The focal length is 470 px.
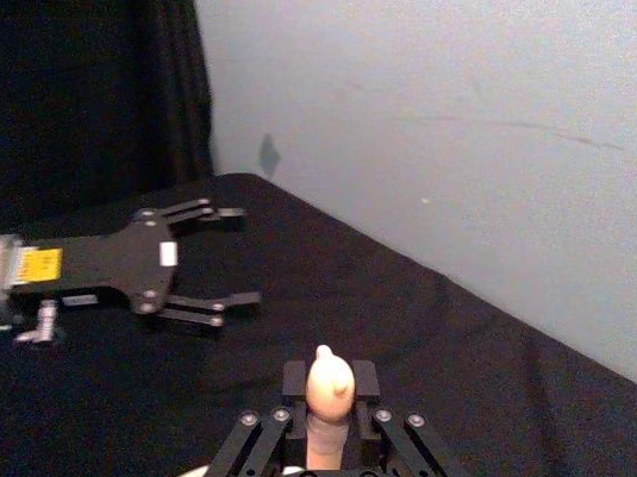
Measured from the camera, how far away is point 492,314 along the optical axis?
17.62 inches

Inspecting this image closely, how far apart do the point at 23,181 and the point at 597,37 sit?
2.777 ft

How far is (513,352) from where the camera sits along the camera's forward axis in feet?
1.314

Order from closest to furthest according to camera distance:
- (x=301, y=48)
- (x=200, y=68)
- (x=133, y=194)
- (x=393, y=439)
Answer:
(x=393, y=439)
(x=301, y=48)
(x=200, y=68)
(x=133, y=194)

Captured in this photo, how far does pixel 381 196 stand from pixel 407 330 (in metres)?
0.187

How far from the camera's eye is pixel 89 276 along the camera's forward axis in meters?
0.283

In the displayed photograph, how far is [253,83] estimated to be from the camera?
2.405 ft

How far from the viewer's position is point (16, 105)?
74.4 cm

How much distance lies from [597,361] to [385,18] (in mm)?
375

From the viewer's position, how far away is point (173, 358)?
0.407 m

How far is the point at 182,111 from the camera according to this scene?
0.866 metres

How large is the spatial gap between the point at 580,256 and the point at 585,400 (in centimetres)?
11.1

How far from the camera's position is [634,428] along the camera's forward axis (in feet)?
1.085

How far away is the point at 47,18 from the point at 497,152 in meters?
0.726

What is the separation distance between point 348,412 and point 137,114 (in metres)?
0.855

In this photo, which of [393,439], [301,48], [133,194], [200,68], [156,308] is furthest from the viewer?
[133,194]

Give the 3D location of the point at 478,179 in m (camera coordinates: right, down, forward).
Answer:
(0.149, -0.056, 0.441)

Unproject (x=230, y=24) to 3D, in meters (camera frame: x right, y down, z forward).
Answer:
(-0.140, -0.340, 0.730)

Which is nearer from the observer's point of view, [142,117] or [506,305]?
[506,305]

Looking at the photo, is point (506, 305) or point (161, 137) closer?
point (506, 305)

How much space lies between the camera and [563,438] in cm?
32.5

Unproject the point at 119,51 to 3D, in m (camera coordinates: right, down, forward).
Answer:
(-0.354, -0.333, 0.813)

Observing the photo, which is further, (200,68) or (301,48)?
(200,68)
